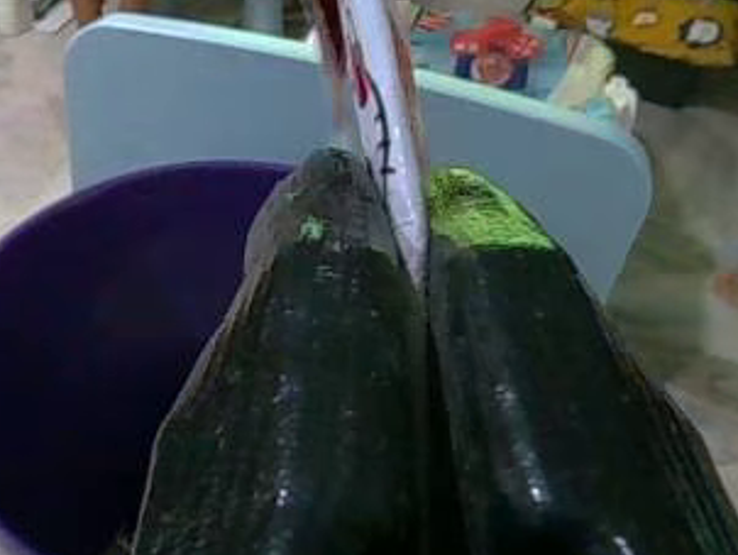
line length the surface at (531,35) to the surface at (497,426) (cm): 162.8
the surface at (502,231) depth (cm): 7.6
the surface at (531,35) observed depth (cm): 161.8
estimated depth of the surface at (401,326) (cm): 6.7
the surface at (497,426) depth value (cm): 6.3
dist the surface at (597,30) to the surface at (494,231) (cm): 189.2
